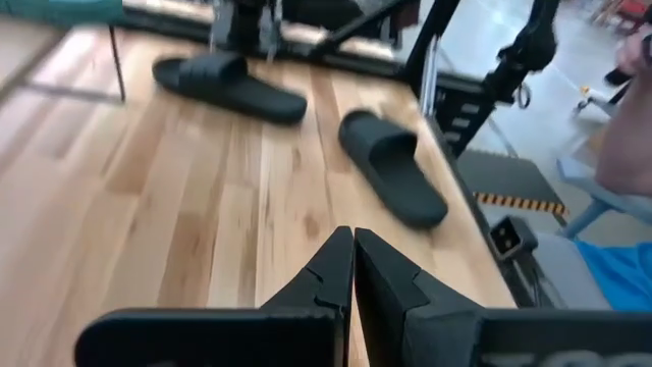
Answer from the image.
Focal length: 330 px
From where the camera sits, does the spot at pixel (x=275, y=126) lie nearer than the spot at pixel (x=635, y=298)? (yes/no)
yes
Can you tell me which is farther away, the spot at pixel (x=354, y=65) or the spot at pixel (x=437, y=260)?
the spot at pixel (x=354, y=65)
Check which of the spot at pixel (x=369, y=190) and the spot at pixel (x=546, y=161) is farther from the camera.
the spot at pixel (x=546, y=161)
Say whether the spot at pixel (x=219, y=66) is located less than 30 cm from the camera that shot this. (yes/no)
no
How far is the spot at pixel (x=437, y=260) from the spot at pixel (x=369, y=190) (cm)?
roughly 13.4 cm
